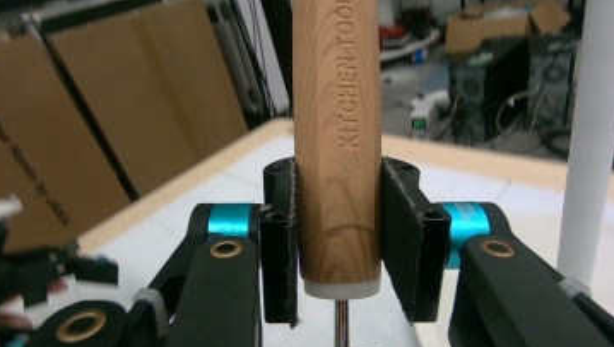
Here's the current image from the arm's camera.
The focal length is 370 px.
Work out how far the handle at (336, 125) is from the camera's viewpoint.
Around 0.096 m.
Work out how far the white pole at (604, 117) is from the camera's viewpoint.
Around 0.177 m.
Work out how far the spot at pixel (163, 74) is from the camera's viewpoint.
Around 1.872 m.
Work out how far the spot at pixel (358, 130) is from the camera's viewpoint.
Around 0.096 m.
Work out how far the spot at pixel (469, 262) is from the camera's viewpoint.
Around 0.069 m.
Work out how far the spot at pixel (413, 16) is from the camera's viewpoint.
Around 3.097 m.
